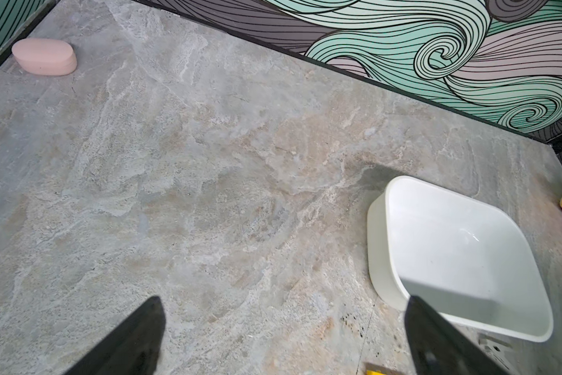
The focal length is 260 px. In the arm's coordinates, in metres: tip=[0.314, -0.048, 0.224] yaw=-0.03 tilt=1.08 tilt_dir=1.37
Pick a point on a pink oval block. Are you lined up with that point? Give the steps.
Pink oval block: pixel (43, 55)
Going straight down, the gripper lands at: (219, 328)
Gap right in the image ≈ -0.255 m
Gap up in the image ≈ 0.267 m
Image right, in the arm's axes = (cos(yaw), sin(yaw)) = (cos(-0.03), sin(-0.03)) = (1.000, -0.030)
Image up, in the arm's axes = (-sin(yaw), cos(yaw)) = (0.030, 1.000)
Move = gap right × image right + gap up × image up = -0.255 × (1.000, -0.030) + 0.267 × (0.030, 1.000) = (-0.247, 0.275) m
New position = tip + move = (0.314, -0.048) + (-0.247, 0.275) = (0.067, 0.227) m
Distance to move = √((-0.247)² + 0.275²) = 0.370 m
Lined up (within 0.02 m)? 0.370 ≥ 0.02, so no
